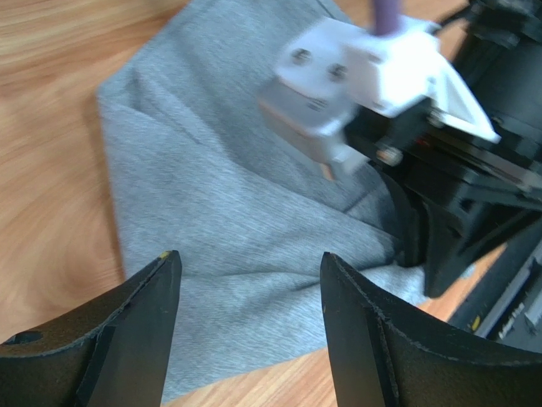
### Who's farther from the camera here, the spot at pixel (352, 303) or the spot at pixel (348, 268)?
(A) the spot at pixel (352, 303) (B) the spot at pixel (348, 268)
B

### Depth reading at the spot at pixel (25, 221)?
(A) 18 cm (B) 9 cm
A

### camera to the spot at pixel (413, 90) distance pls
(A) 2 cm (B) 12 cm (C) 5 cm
B

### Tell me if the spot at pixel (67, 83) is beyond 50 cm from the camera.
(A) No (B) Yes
A

